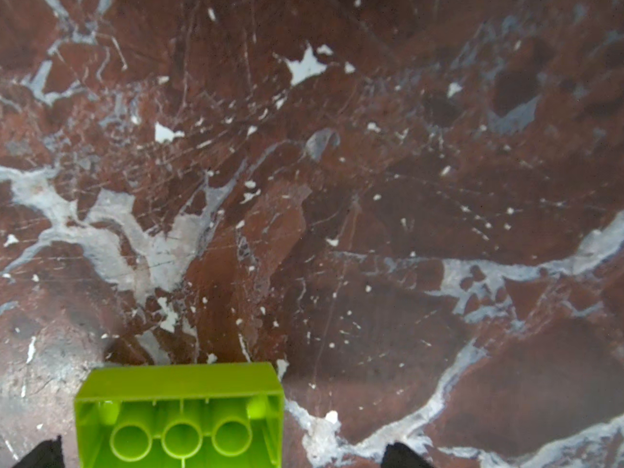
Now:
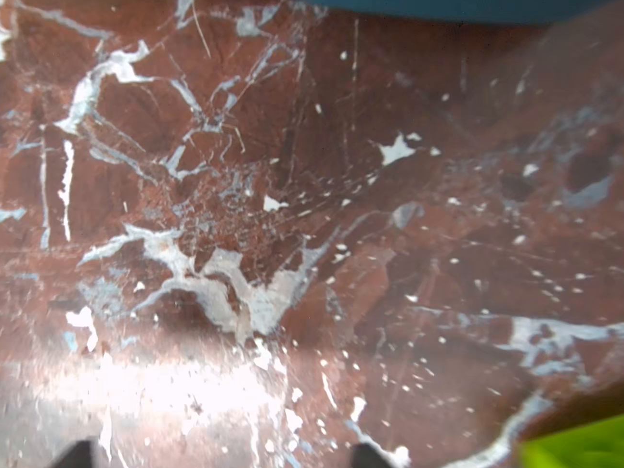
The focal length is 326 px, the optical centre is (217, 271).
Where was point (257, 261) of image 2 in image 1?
[152, 204]
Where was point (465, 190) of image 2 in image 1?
[385, 114]
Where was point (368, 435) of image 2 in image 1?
[293, 401]
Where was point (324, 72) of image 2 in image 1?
out of view
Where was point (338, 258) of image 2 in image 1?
[247, 198]
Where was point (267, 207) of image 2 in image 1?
[160, 138]
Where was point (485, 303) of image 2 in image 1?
[412, 244]
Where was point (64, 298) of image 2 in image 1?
out of view
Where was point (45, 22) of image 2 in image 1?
out of view
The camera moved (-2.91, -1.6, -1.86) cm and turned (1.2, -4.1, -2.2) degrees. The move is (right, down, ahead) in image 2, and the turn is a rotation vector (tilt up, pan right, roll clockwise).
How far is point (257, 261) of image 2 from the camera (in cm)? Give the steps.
In image 1: (152, 204)
Lens distortion: small
Corrected for the turn = (152, 204) rotated by (-1.2, 4.1, 2.2) degrees = (179, 210)
Parallax in x = 179 - 257 = -78 px
Pixels from centre = 179 - 217 = -38 px
Depth = (focal length * move right - pixels from centre * move ahead) / parallax = (326 * (-2.91) - (-38) * (-1.86)) / (-78) = (-948.66 - 70.68) / (-78) = -1019.34 / (-78) = 13.1 cm
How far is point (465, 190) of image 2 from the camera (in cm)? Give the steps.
In image 1: (385, 114)
Lens distortion: small, but non-square pixels can throw off triangulation
Estimated depth: about 12.5 cm
